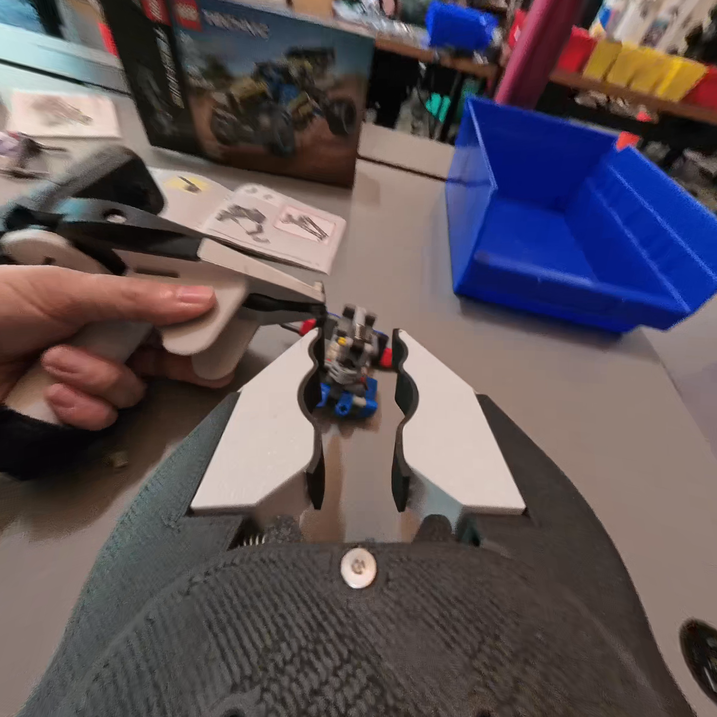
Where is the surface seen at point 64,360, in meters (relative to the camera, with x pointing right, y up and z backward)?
(-0.126, -0.001, -0.129)

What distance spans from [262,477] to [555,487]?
65 mm

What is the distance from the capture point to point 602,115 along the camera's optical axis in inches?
53.44

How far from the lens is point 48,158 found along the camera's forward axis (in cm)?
32.5

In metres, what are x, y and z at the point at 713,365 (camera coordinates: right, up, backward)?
(0.412, -0.008, -0.349)

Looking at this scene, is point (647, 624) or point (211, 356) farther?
point (211, 356)

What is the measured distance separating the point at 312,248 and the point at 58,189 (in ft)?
0.607

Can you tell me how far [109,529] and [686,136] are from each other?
7.671ft

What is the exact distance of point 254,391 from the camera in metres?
0.093

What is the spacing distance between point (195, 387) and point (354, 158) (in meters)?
0.332

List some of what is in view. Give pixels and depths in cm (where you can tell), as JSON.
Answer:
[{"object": "grey table", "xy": [504, 407]}, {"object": "open instruction booklet", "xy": [279, 229], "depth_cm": 31.1}, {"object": "blue bin", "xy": [562, 240], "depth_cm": 41.4}, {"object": "toy box", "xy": [271, 97], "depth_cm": 32.5}]

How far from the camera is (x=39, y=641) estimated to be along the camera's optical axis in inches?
4.80

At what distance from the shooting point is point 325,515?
0.167 meters

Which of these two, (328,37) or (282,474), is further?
(328,37)

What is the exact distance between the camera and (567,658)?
0.041 m

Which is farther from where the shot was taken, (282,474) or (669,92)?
(669,92)

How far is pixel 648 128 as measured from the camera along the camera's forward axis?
1.392 metres

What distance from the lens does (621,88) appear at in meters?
1.219
